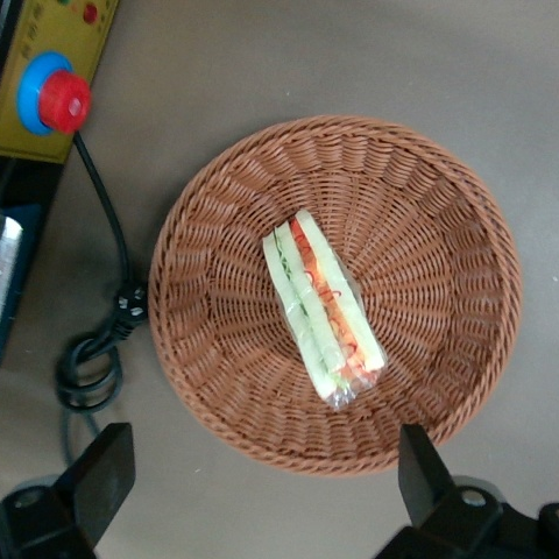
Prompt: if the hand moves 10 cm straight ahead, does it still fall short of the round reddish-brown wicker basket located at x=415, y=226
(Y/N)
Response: Y

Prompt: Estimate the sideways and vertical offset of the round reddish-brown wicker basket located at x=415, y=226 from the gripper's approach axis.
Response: To center the round reddish-brown wicker basket located at x=415, y=226 on the tool axis, the gripper moves 4.2 in to the right and 2.6 in up.

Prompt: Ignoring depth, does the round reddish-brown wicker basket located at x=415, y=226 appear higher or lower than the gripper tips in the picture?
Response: The round reddish-brown wicker basket located at x=415, y=226 is higher in the picture.

